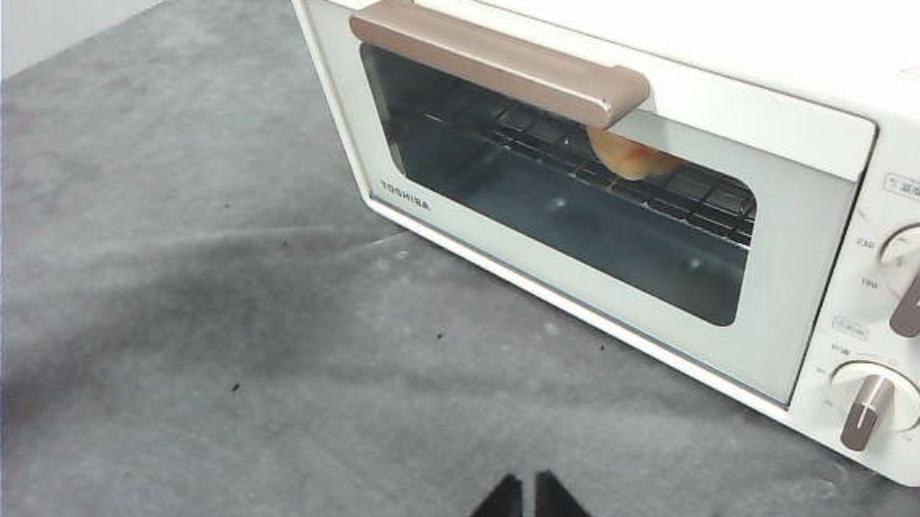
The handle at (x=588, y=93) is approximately 2.3 centimetres in width.
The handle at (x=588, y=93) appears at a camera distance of 25.4 centimetres.
